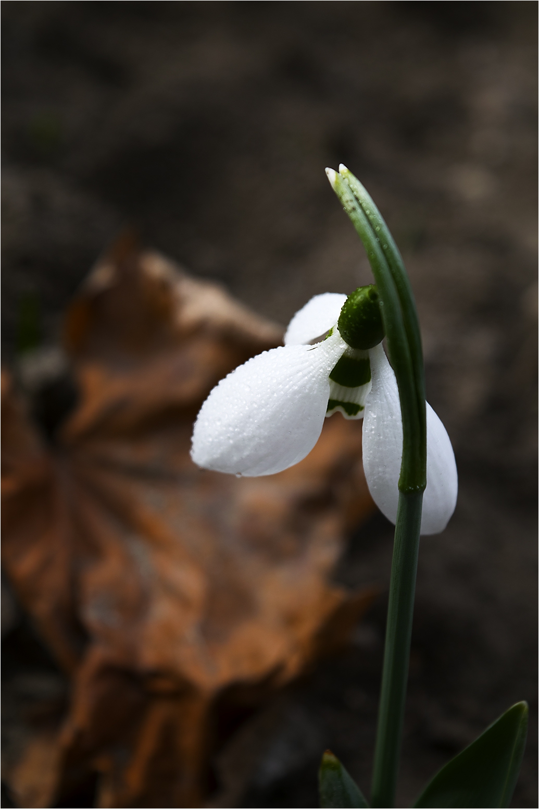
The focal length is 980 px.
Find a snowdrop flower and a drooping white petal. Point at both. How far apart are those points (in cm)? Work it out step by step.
Snowdrop flower: at (312, 394), depth ≈ 11.5 cm
Drooping white petal: at (392, 452), depth ≈ 11.7 cm
Difference in the image plane ≈ 1.2 cm
Depth difference = 11.7 - 11.5 = 0.2 cm
Straight-line distance = √(difference in the image plane² + depth difference²) = √(1.2² + 0.2²) = 1.2 cm
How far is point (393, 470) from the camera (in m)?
0.118
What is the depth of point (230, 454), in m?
0.116
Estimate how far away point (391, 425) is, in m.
0.116
